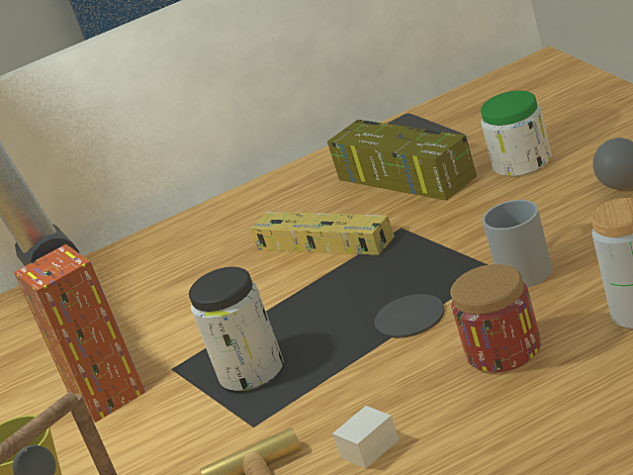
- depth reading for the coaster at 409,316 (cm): 175
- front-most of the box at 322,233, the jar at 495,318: jar
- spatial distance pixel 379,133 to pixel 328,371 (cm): 49
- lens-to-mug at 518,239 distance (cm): 171
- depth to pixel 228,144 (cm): 225
